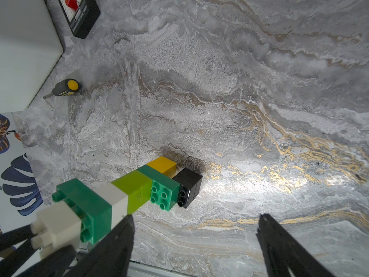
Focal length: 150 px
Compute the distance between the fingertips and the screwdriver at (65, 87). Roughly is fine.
369mm
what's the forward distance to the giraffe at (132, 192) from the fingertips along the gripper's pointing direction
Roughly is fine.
72mm
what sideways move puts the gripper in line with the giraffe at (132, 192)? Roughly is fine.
79mm left
